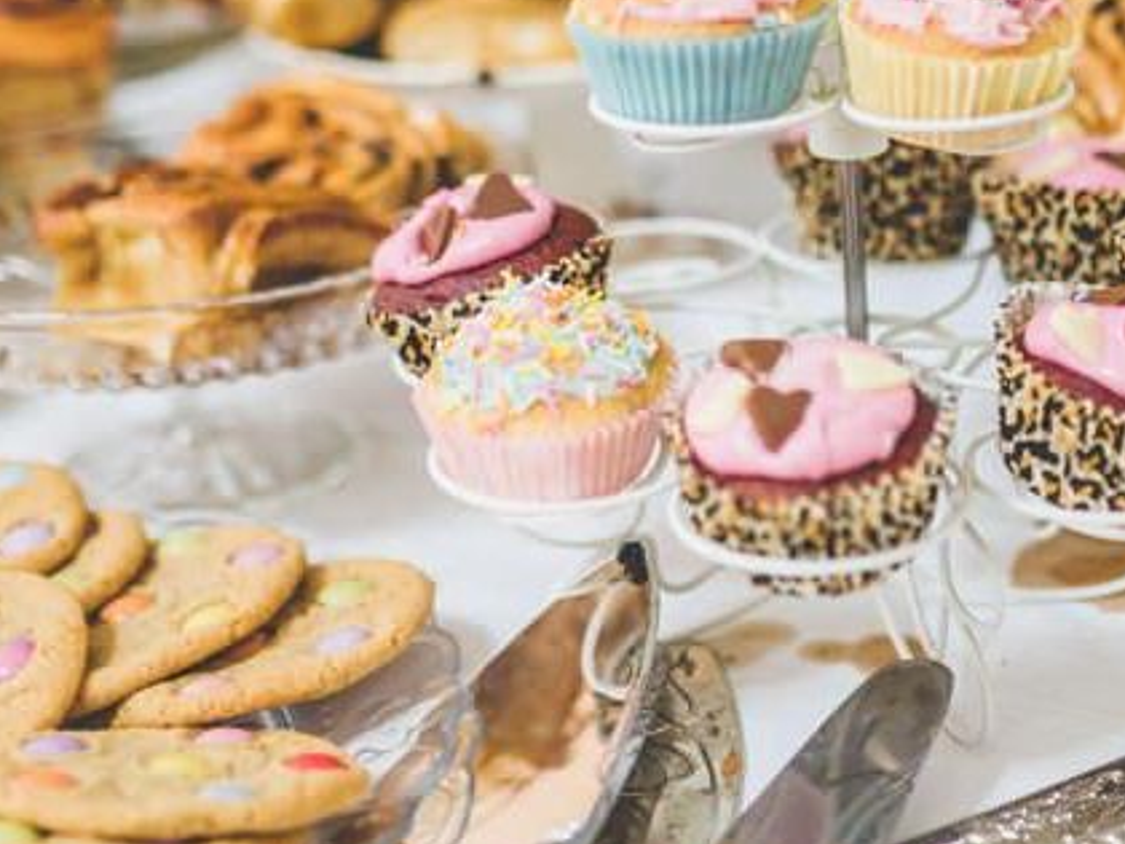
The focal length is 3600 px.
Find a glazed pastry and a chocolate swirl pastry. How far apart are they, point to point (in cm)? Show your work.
Glazed pastry: pixel (191, 253), depth ≈ 95.6 cm
Chocolate swirl pastry: pixel (338, 143), depth ≈ 103.7 cm
Offset in the image plane ≈ 4.0 cm
Depth offset = 103.7 − 95.6 = 8.1 cm
Straight-line distance = √(offset in the image plane² + depth offset²) = √(4.0² + 8.1²) = 9.0 cm
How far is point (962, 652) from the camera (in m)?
0.84
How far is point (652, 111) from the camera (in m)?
0.85
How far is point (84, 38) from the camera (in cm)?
120.2
